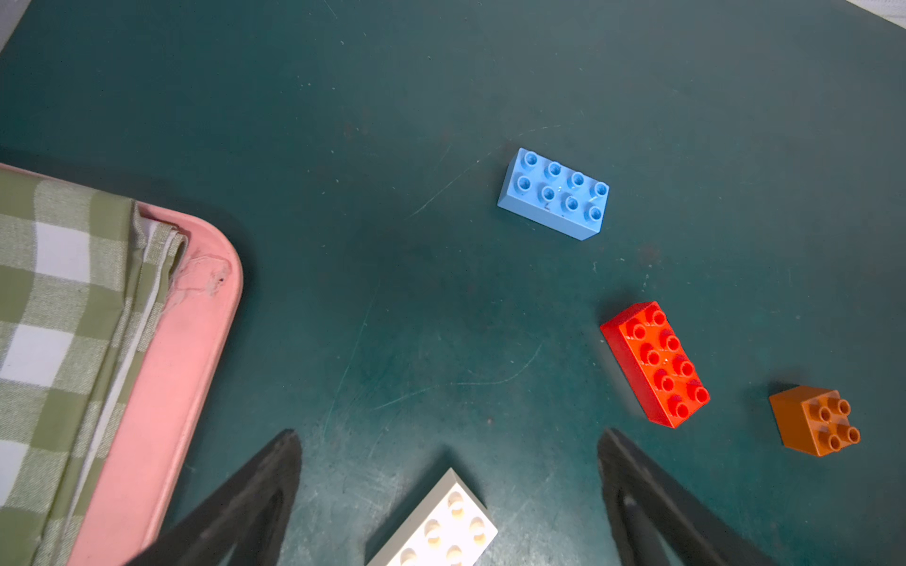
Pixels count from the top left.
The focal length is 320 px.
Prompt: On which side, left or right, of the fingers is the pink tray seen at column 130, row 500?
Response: left

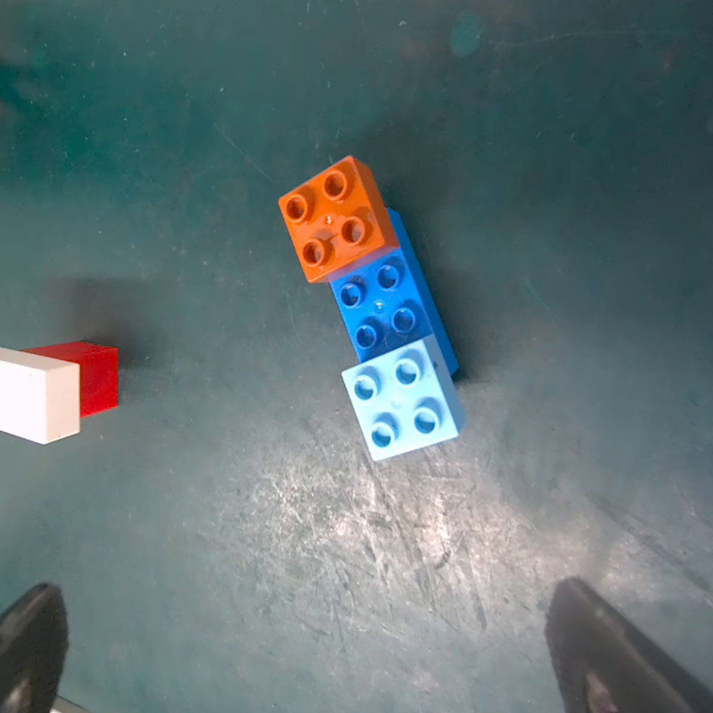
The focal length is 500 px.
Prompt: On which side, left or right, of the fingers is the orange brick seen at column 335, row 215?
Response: right

